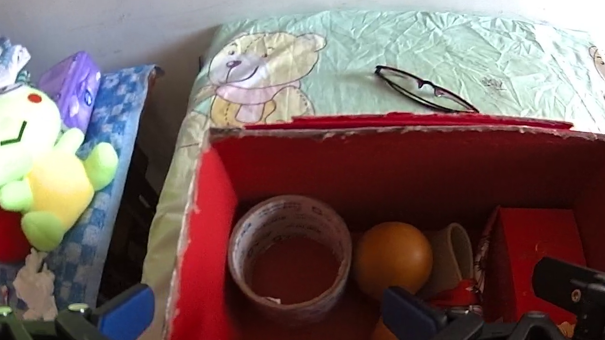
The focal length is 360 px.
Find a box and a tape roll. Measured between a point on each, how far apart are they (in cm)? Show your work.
Box: pixel (433, 172), depth: about 21.4 cm
Tape roll: pixel (283, 217), depth: about 27.3 cm
Offset across the image: about 10.2 cm
Depth offset = 27.3 - 21.4 = 5.9 cm
Distance = sqrt(offset across the image^2 + depth offset^2) = sqrt(10.2^2 + 5.9^2) = 11.8 cm
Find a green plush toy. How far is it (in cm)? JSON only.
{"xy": [8, 152], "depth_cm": 28.3}
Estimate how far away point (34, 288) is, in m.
0.302
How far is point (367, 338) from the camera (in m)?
0.247
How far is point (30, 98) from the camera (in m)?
0.311
